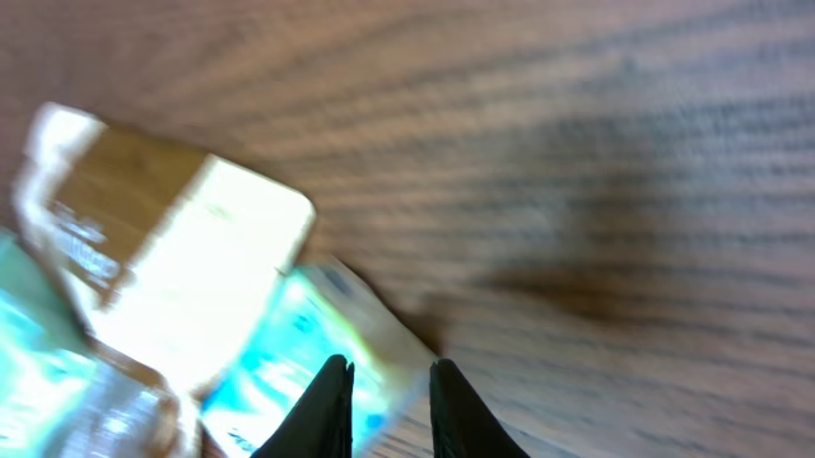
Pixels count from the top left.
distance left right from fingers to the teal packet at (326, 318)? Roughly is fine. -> Left by 1 inch
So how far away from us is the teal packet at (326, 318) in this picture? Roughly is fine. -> About 5 inches
